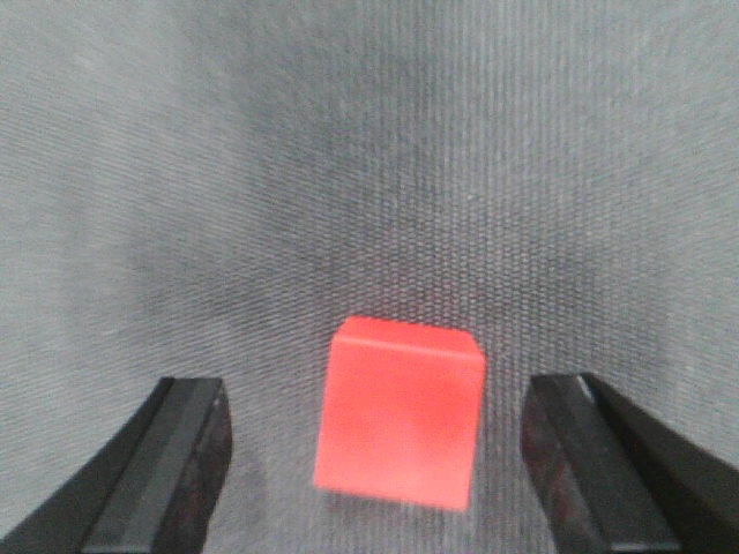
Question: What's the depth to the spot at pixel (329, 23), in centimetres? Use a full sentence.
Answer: The spot at pixel (329, 23) lies at roughly 15.7 cm from the camera.

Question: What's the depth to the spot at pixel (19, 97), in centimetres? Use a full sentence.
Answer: The spot at pixel (19, 97) lies at roughly 16.3 cm from the camera.

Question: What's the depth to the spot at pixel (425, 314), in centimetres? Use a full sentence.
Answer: The spot at pixel (425, 314) lies at roughly 15.8 cm from the camera.

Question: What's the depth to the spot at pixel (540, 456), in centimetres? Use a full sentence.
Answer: The spot at pixel (540, 456) lies at roughly 9.9 cm from the camera.

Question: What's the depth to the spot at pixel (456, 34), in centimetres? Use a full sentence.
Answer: The spot at pixel (456, 34) lies at roughly 15.6 cm from the camera.

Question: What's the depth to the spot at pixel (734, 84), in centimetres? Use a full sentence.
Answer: The spot at pixel (734, 84) lies at roughly 15.2 cm from the camera.

